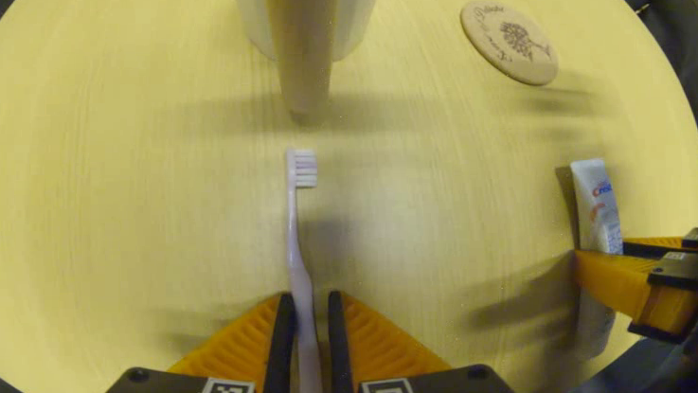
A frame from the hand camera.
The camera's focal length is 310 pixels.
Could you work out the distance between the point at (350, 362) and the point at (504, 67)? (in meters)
Somewhere around 0.220 m.
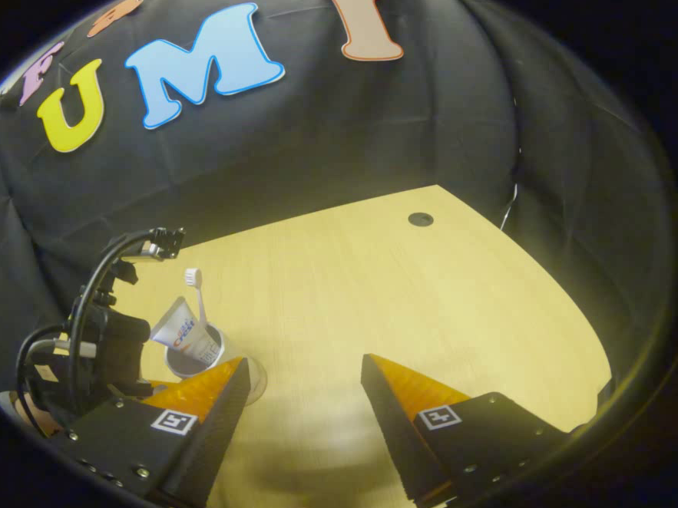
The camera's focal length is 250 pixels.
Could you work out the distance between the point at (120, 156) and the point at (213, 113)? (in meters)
Somewhere around 0.294 m.
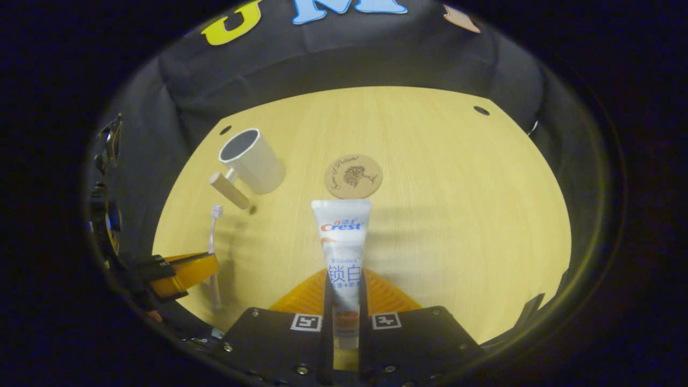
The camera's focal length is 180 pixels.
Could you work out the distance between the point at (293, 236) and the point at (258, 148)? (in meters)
Somewhere around 0.145 m.
